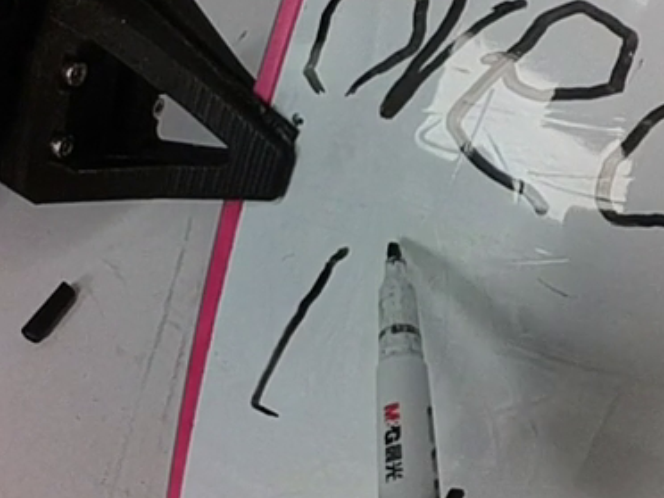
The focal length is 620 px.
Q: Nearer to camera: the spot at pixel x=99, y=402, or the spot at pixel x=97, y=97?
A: The spot at pixel x=97, y=97.
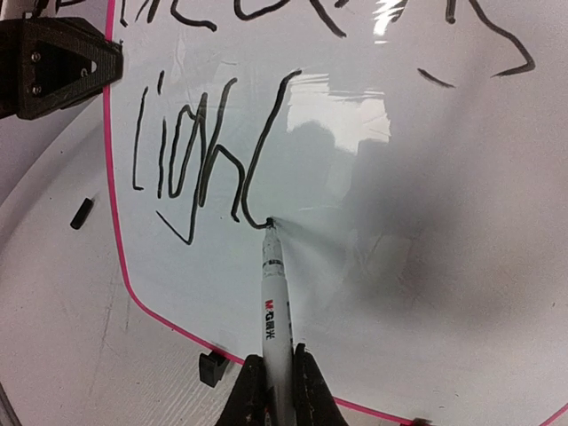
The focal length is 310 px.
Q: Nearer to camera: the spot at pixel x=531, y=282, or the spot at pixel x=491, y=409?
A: The spot at pixel x=531, y=282.
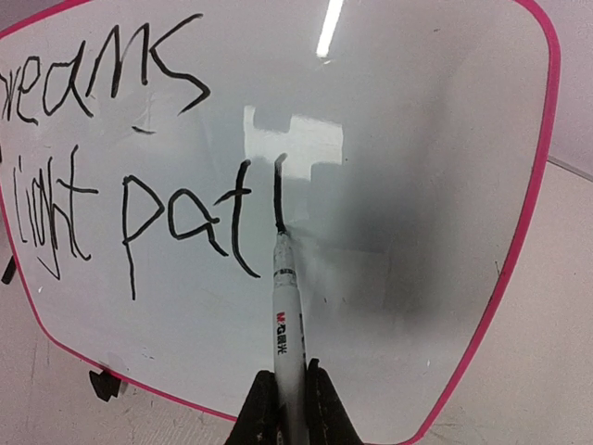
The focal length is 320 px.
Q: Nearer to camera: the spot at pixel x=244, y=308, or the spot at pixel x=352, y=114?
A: The spot at pixel x=352, y=114.
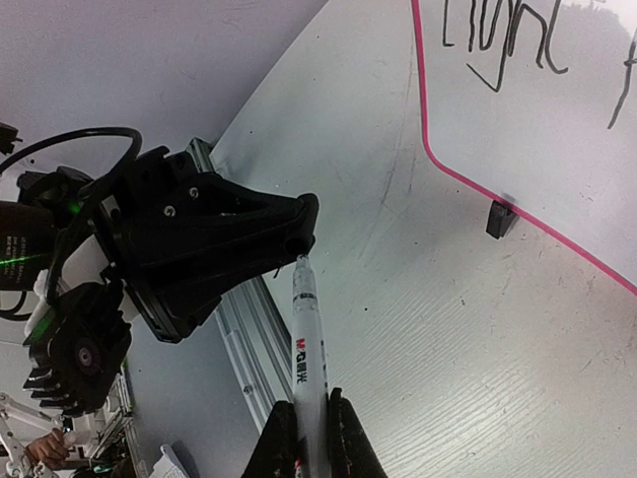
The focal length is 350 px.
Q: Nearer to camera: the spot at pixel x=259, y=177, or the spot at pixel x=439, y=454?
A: The spot at pixel x=439, y=454.
